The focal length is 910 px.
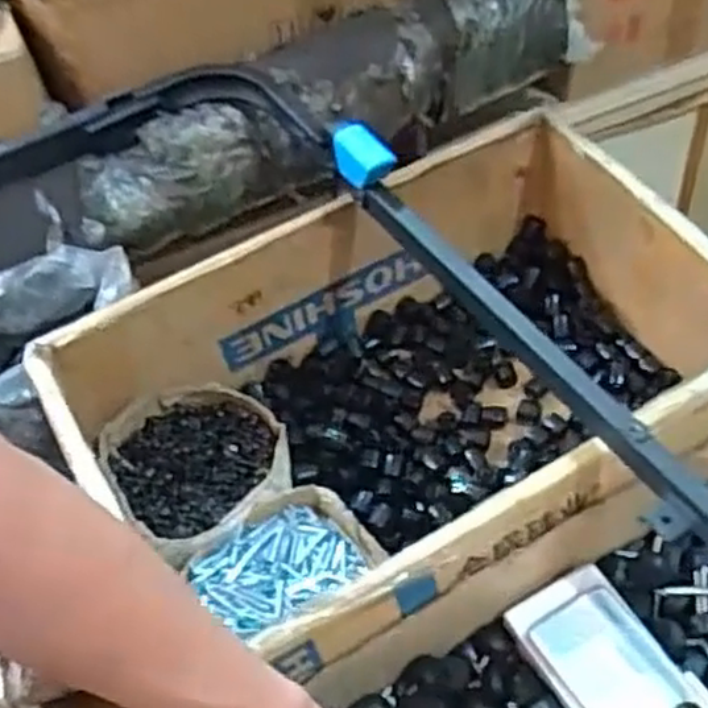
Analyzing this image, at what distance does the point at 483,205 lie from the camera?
918 mm

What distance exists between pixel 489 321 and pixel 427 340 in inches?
10.15

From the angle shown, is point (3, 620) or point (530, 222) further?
point (530, 222)

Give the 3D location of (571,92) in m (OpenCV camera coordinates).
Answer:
(0.279, -0.322, 1.191)

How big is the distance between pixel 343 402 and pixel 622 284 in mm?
286

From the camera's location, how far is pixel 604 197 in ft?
2.686

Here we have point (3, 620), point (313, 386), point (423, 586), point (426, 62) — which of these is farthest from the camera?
point (426, 62)

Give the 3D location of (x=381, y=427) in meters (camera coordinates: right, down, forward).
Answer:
(0.028, 0.072, 0.856)

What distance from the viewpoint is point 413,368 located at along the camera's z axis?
91.2 centimetres

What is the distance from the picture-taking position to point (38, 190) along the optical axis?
0.889m

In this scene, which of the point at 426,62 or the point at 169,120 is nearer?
the point at 169,120

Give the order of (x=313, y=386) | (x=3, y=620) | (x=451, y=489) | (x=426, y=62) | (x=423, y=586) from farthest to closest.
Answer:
(x=426, y=62), (x=313, y=386), (x=451, y=489), (x=423, y=586), (x=3, y=620)

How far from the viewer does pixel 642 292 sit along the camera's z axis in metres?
0.825

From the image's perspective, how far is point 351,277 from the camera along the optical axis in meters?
0.893

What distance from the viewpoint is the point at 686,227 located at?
29.96 inches

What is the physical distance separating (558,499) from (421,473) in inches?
7.93

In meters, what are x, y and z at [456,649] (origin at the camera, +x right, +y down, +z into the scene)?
(0.079, 0.227, 0.667)

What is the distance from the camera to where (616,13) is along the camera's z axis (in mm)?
1155

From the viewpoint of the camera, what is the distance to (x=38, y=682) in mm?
740

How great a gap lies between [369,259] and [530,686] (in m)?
0.420

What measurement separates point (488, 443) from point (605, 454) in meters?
0.214

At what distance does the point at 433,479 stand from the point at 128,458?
268 millimetres
